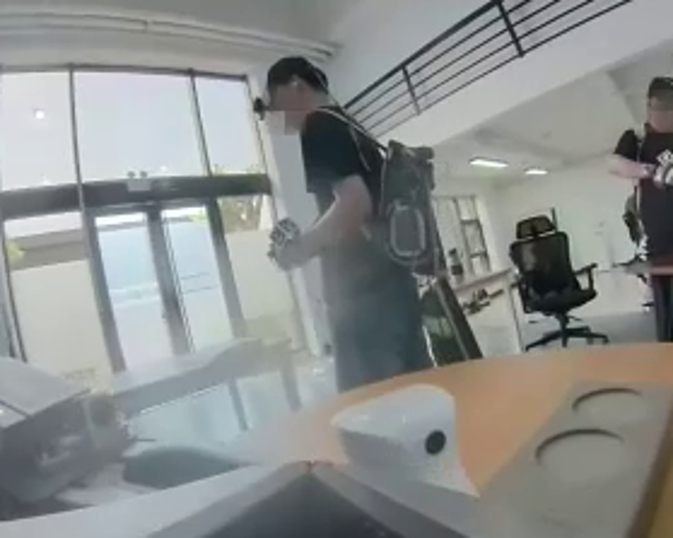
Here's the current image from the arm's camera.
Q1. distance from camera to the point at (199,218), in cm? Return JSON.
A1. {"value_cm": 596.8}

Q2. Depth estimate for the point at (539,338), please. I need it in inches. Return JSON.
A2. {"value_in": 142.7}

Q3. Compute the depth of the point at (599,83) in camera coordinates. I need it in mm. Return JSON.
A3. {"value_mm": 4182}

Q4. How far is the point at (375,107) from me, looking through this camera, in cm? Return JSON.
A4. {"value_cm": 665.3}

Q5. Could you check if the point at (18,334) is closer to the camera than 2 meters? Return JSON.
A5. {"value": false}

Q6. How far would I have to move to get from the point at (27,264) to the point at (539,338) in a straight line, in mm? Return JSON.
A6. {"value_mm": 6559}

